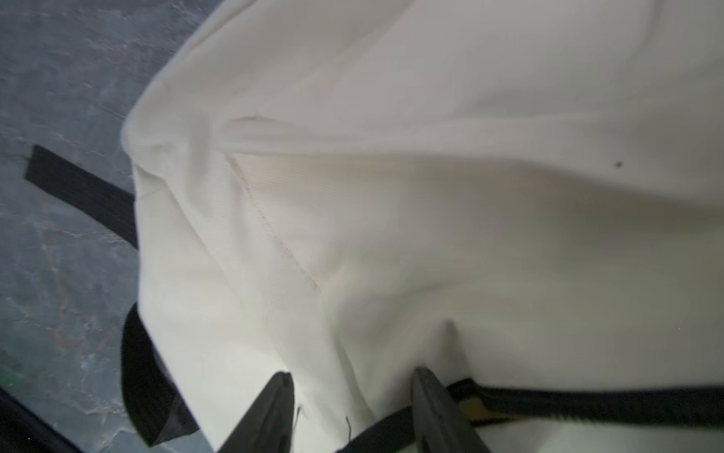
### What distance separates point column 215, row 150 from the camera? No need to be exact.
about 13 cm

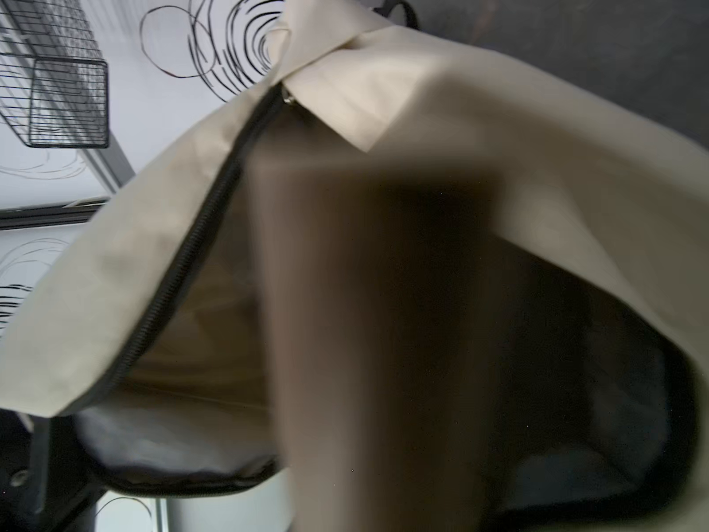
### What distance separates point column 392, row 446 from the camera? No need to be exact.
about 7 cm

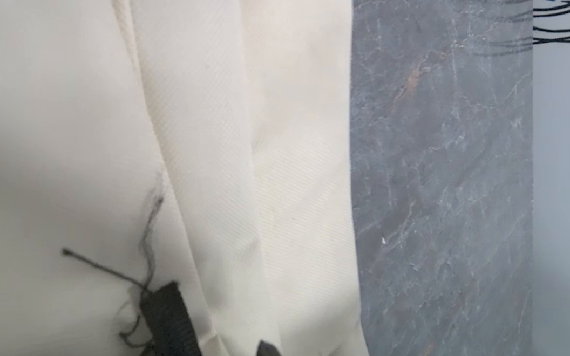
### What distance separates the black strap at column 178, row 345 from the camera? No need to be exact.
about 10 cm

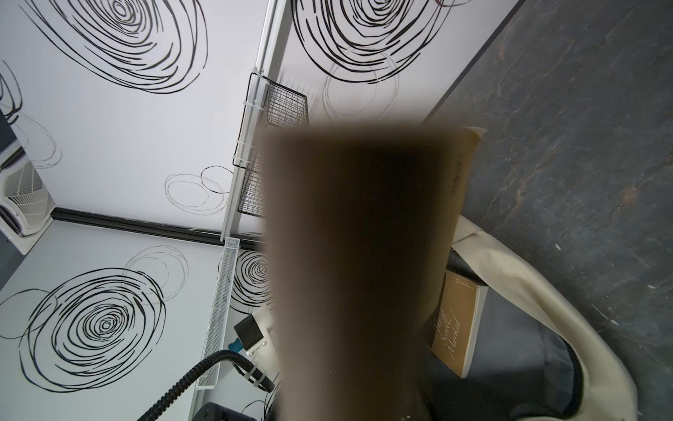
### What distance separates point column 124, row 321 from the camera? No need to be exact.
about 72 cm

